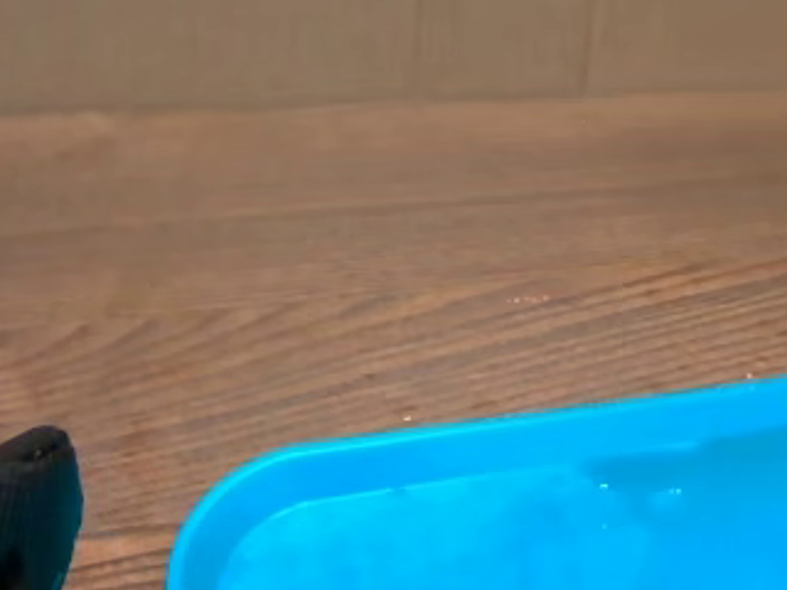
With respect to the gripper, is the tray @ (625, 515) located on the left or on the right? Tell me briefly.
Right, I think.

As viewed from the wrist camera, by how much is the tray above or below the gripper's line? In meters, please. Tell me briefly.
Nudge it 0.169 meters down.

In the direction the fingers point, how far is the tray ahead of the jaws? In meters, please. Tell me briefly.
About 0.145 meters.

